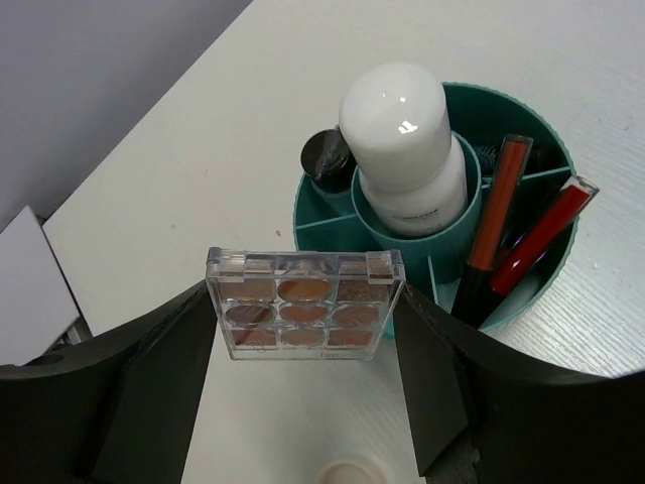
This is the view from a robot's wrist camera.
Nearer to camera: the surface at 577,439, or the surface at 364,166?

The surface at 577,439.

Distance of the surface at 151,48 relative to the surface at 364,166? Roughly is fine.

Looks like 45 centimeters.

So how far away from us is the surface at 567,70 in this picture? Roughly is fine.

Around 30 centimeters.

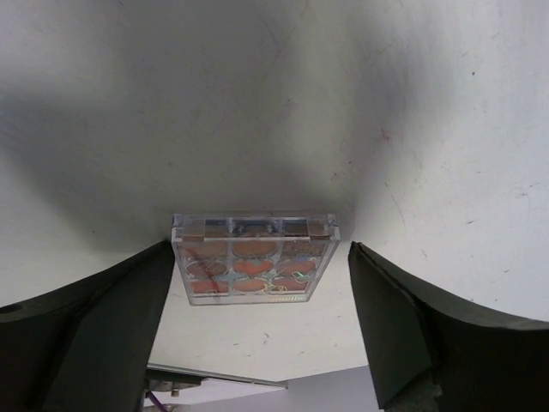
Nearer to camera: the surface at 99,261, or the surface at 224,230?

The surface at 224,230.

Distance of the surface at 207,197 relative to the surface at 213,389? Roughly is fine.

Looks like 47 centimeters.

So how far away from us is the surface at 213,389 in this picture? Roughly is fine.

Around 50 centimeters.

